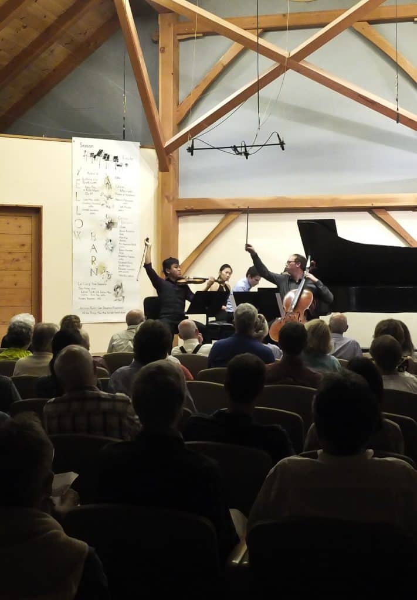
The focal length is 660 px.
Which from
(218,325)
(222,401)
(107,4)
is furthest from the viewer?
(107,4)

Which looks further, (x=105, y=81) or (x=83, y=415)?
(x=105, y=81)

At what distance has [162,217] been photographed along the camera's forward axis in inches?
371

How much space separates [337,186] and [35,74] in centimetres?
456

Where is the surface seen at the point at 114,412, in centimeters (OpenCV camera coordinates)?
(-37, 44, 257)

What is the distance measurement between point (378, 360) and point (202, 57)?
24.3ft

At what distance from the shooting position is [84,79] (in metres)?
9.63

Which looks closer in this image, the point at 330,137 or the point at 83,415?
the point at 83,415

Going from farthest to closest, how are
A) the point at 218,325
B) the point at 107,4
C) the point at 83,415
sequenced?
the point at 107,4, the point at 218,325, the point at 83,415

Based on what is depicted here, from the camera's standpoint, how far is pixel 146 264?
7.65 metres

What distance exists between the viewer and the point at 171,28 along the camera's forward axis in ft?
31.2

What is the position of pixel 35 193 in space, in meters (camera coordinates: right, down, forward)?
(-2.30, -1.41, 8.73)

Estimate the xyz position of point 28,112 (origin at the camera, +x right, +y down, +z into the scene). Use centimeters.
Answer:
(-264, -275, 962)

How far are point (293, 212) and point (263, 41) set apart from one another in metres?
2.44

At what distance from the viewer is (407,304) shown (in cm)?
649

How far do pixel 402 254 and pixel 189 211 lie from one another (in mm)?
3816

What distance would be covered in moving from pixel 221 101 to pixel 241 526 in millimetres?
8318

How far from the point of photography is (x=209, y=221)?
962 cm

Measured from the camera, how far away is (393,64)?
9.05 m

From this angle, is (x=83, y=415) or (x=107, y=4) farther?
(x=107, y=4)

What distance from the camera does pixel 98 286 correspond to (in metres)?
8.98

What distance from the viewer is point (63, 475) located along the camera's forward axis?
7.80 ft

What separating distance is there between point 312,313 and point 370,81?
4115 mm
